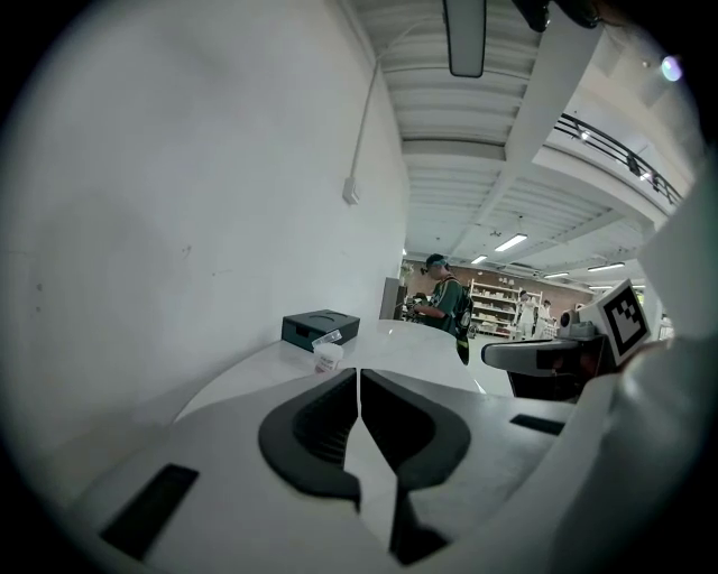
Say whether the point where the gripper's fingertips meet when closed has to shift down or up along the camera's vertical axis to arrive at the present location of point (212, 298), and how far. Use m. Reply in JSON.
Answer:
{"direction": "up", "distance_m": 0.031}

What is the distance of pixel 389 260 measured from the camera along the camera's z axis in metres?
1.65

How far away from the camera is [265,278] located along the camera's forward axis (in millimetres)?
385

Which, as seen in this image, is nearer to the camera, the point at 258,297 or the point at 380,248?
the point at 258,297

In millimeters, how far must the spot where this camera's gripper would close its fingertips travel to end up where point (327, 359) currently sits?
190

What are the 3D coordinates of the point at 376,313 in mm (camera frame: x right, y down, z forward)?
(168, 231, 1462)

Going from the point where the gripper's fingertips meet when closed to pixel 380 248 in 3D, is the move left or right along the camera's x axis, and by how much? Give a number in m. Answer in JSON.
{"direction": "right", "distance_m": 0.174}

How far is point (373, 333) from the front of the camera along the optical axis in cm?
68.5

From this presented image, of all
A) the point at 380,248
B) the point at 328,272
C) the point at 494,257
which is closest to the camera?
the point at 328,272

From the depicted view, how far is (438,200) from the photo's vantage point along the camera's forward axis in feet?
8.39

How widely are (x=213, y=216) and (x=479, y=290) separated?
16.636 feet

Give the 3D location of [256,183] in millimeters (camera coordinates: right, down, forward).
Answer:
(-222, -229, 307)

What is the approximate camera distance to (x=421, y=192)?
97.83 inches

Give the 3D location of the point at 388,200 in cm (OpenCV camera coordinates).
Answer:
(26.2, -72.4, 130.3)

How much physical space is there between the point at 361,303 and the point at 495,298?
452.1 cm

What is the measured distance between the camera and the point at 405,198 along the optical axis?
207.2cm

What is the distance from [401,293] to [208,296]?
1.75 metres

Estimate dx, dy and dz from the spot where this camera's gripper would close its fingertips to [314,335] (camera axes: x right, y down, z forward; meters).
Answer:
(-0.117, 0.072, 0.308)

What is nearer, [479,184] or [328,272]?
[328,272]

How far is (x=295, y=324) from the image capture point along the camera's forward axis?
441mm

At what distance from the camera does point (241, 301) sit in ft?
1.09

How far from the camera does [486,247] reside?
3.42 metres

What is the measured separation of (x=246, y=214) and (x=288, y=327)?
30.8 centimetres

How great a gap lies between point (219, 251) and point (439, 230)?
406.5 cm

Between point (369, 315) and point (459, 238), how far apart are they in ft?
11.64

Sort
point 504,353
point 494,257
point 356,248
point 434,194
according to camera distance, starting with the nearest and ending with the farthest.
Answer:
point 504,353 < point 356,248 < point 434,194 < point 494,257

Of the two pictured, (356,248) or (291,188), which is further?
(356,248)
